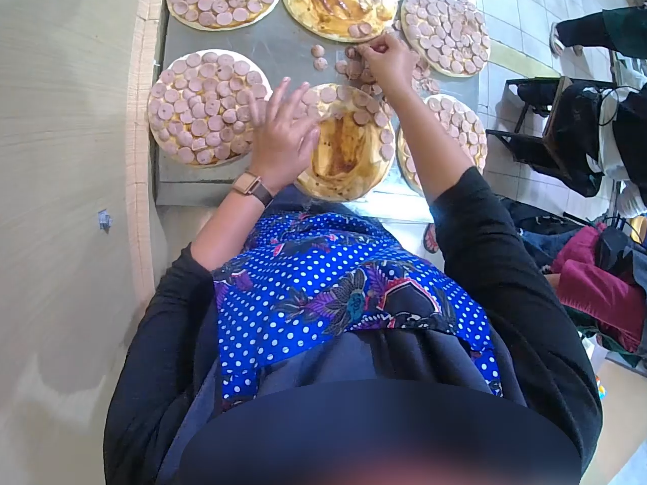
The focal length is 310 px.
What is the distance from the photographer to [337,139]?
49.6 centimetres

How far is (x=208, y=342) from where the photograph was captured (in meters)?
0.233

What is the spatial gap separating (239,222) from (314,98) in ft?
0.808

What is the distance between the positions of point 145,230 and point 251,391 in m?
0.432

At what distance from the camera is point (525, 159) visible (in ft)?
4.539

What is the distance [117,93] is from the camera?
0.348 metres

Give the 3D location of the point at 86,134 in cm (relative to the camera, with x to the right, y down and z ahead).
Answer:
(-29.5, -14.4, 29.0)

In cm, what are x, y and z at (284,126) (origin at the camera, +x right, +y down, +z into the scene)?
(-4.9, -15.6, 39.3)

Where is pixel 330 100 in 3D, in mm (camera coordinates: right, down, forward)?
(17, -236, 477)

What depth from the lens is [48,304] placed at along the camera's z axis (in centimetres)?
23.5

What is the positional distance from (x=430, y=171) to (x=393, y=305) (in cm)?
23.7

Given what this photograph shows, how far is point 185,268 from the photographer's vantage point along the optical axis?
0.368 m

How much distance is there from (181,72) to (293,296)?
0.421 meters

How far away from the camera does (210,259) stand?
1.211 feet

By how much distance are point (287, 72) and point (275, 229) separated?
0.272m

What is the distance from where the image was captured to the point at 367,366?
0.215 metres

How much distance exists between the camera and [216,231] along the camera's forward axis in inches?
15.10
